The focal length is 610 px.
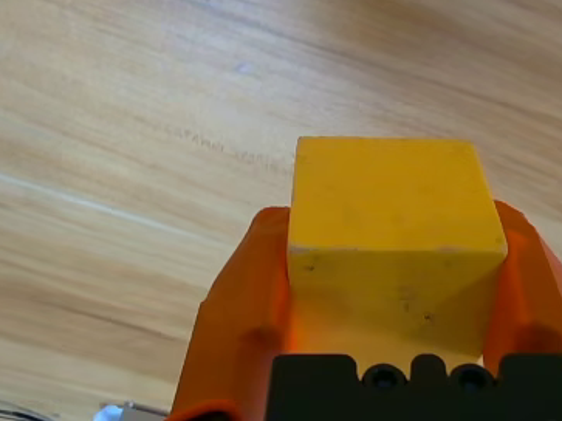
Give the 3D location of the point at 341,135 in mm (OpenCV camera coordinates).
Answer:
(24, -30, 240)

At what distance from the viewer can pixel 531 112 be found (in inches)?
8.94

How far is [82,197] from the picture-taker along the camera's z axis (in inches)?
10.49

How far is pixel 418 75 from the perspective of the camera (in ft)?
0.737

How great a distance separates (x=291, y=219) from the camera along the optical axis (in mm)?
117

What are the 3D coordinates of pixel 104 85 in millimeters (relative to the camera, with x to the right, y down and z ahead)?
(-66, -48, 239)

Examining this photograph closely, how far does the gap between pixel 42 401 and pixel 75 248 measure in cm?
10.3

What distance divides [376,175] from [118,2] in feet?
0.461

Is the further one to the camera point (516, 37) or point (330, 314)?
point (516, 37)

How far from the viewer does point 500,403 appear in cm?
7.1

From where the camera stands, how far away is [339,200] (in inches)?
4.76

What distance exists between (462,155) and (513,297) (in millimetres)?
39

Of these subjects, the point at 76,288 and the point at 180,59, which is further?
the point at 76,288

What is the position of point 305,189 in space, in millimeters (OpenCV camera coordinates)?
(5, -4, 124)

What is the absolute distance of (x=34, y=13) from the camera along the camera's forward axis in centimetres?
22.7

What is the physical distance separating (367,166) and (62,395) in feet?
0.861

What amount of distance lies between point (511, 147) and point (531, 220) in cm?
3.7

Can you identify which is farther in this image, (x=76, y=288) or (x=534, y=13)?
(x=76, y=288)

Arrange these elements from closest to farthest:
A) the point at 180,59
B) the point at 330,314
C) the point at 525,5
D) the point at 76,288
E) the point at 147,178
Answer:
the point at 330,314 < the point at 525,5 < the point at 180,59 < the point at 147,178 < the point at 76,288

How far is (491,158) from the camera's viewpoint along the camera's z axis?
0.239 m

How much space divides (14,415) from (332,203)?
11.33 inches

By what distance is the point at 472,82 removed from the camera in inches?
8.81

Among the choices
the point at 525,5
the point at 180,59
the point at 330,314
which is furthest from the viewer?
the point at 180,59
